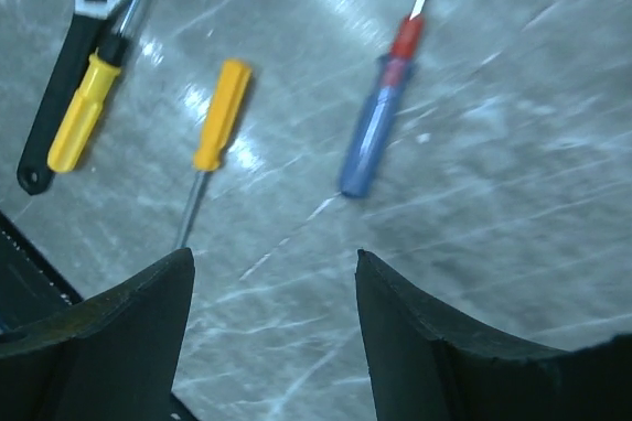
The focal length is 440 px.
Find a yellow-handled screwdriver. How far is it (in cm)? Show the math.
Location: (84, 110)
Edge pixels: (90, 58), (120, 71)
Apparent span = √((120 − 90)² + (71 − 58)²) = 33 px
Physical span ≈ 1.9 cm
Depth = focal length × physical span ÷ apparent span = 440 × 1.9 ÷ 33 = 25.3 cm
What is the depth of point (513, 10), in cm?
23.1
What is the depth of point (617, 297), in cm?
25.1
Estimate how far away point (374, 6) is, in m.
0.24
